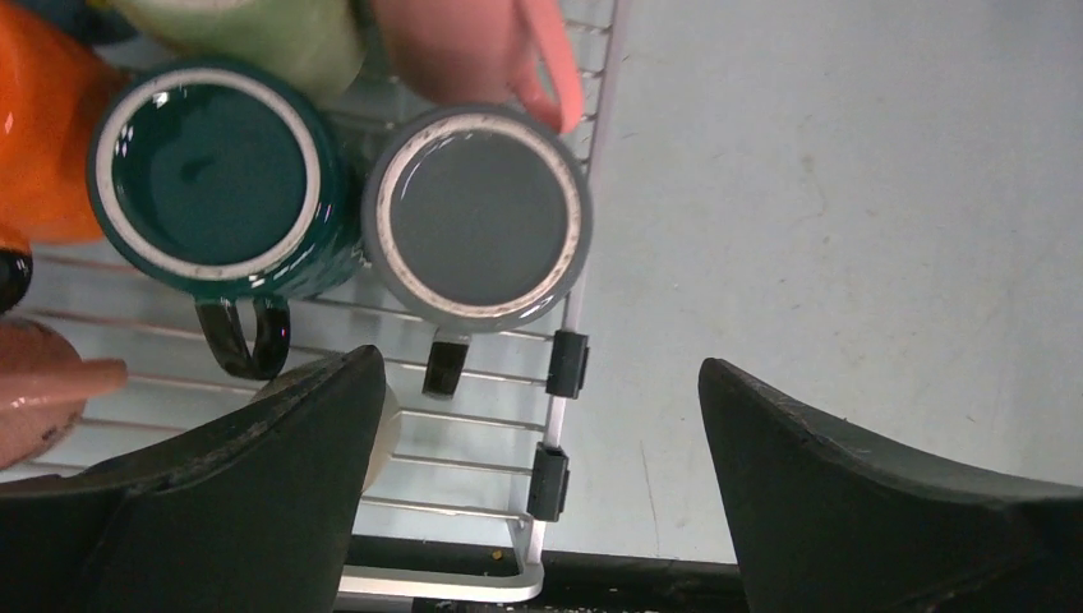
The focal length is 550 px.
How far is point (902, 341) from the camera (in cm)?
37.2
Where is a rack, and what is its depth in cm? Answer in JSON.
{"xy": [121, 316], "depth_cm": 29.3}
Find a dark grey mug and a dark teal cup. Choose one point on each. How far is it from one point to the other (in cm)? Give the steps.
Dark grey mug: pixel (475, 204), depth ≈ 19.3 cm
Dark teal cup: pixel (224, 184), depth ≈ 18.0 cm
Difference in the image plane ≈ 8.2 cm
Depth difference = 19.3 - 18.0 = 1.3 cm
Total distance = sqrt(difference in the image plane^2 + depth difference^2) = sqrt(8.2^2 + 1.3^2) = 8.3 cm
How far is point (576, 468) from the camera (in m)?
0.336
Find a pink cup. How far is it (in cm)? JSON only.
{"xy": [468, 45], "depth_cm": 21.2}
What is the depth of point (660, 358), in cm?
34.3
